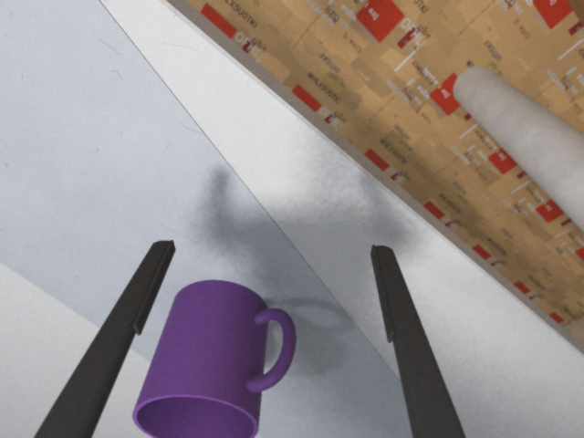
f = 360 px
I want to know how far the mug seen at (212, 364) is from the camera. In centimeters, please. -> 24.2 centimeters
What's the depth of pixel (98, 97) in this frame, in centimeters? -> 20.7 centimeters
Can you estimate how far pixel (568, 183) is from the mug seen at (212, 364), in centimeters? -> 50.4 centimeters
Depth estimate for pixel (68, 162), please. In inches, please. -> 9.2 inches
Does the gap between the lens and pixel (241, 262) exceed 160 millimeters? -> yes
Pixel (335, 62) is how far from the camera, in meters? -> 0.811 meters
